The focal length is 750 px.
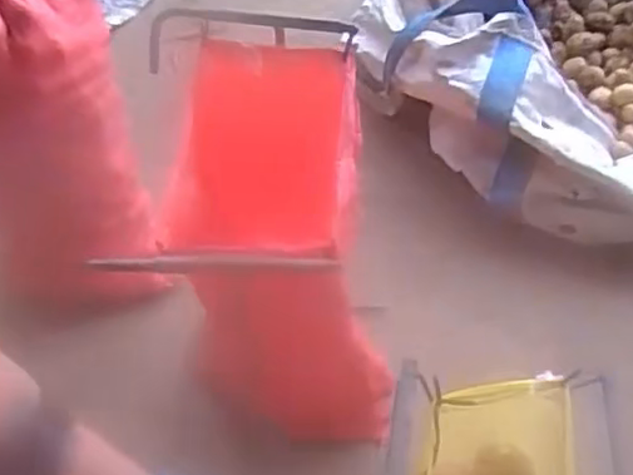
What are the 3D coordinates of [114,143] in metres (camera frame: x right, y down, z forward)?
(-0.340, -0.159, 1.276)

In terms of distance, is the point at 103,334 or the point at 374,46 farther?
the point at 374,46

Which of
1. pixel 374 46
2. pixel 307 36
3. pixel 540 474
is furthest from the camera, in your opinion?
pixel 374 46

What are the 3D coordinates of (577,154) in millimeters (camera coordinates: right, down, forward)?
(523, -166, 1484)

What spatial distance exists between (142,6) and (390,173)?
2.943 feet

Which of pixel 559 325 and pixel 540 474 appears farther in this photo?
pixel 559 325

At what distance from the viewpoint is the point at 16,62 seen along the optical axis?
3.562 ft

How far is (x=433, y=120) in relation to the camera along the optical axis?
1.555m

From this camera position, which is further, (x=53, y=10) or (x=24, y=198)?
(x=24, y=198)

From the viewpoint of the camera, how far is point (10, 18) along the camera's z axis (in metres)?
1.071

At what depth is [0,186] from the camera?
4.232 ft

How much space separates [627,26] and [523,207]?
1.817 feet

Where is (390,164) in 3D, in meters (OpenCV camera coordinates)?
(0.161, -0.158, 1.618)

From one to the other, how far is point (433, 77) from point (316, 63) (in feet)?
2.432

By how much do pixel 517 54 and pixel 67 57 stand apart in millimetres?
854

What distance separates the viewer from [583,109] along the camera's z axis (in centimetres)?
152.7

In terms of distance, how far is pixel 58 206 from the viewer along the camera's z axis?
1.320m

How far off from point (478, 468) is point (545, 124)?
92.3cm

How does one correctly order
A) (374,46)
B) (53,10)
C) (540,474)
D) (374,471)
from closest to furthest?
1. (540,474)
2. (53,10)
3. (374,471)
4. (374,46)

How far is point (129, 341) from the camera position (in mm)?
1476

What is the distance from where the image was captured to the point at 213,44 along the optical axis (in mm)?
883

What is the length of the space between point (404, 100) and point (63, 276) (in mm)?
779

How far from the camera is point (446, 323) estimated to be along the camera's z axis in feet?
5.121
